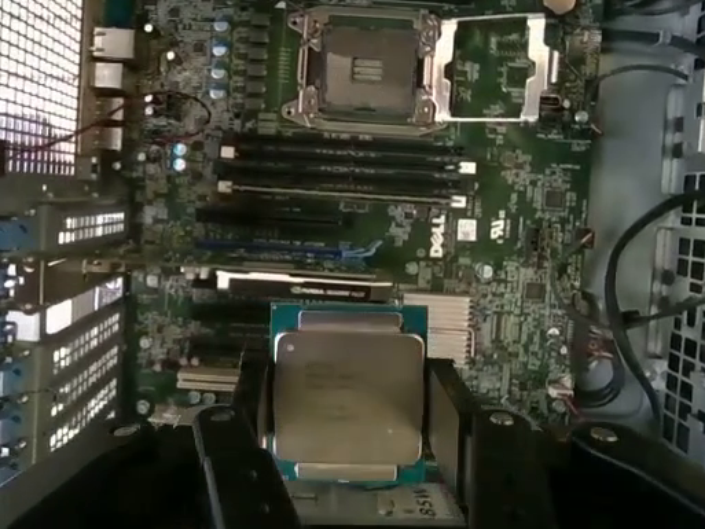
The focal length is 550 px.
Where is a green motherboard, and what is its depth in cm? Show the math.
Pixel: (349, 136)
Opposite edges: (125, 168), (587, 180)
Apparent span = √((587 − 125)² + (180 − 168)²) = 462 px
Physical span ≈ 28.9 cm
Distance = focal length × physical span ÷ apparent span = 550 × 28.9 ÷ 462 = 34.4 cm
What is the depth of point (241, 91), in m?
0.34
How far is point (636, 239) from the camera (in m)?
0.35
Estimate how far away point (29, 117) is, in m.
0.25
